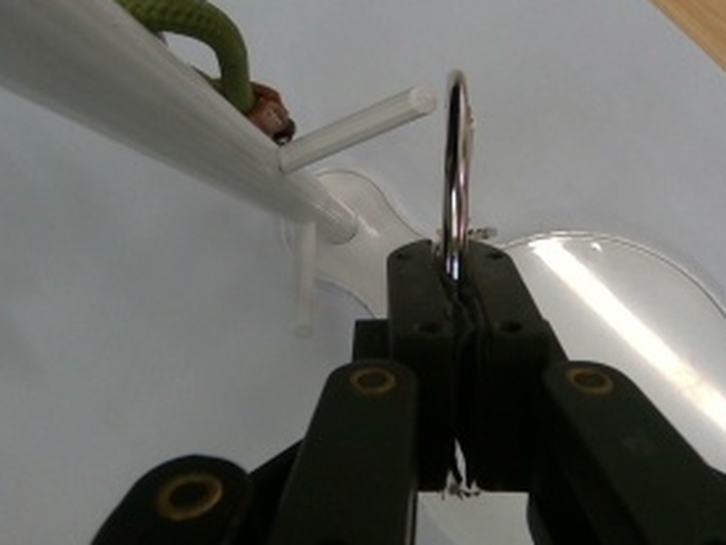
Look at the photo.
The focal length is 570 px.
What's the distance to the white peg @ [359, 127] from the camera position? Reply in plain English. It's about 14.1 centimeters away.
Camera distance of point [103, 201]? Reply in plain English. Estimated at 32.4 centimeters.
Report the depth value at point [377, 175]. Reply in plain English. It's about 29.8 centimeters away.
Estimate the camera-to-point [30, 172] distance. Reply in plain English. About 33.3 centimeters from the camera.
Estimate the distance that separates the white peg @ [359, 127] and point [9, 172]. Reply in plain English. Around 27.9 centimeters, point to point.
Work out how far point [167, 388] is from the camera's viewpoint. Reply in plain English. Maybe 31.4 centimeters.
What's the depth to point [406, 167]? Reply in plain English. Close to 29.6 centimeters.
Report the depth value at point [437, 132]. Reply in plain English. 29.3 centimeters, roughly.
